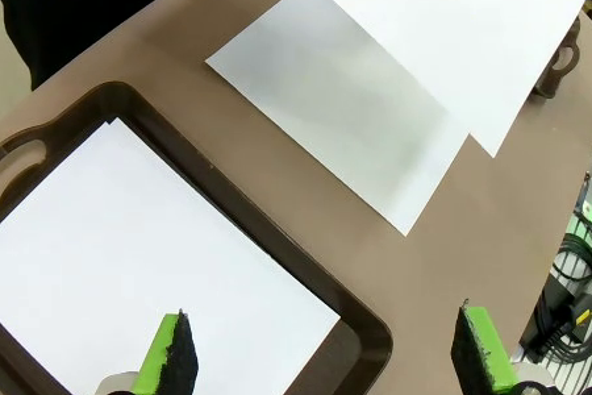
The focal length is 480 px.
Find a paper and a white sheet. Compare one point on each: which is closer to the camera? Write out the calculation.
Paper: pixel (112, 245), depth ≈ 40.2 cm
White sheet: pixel (303, 63), depth ≈ 54.8 cm
Compare the depths: 40.2 < 54.8
Closer: paper
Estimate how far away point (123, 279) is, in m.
0.395
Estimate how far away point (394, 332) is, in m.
0.471
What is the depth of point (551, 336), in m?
0.679
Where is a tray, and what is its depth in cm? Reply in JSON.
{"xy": [349, 360], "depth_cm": 44.0}
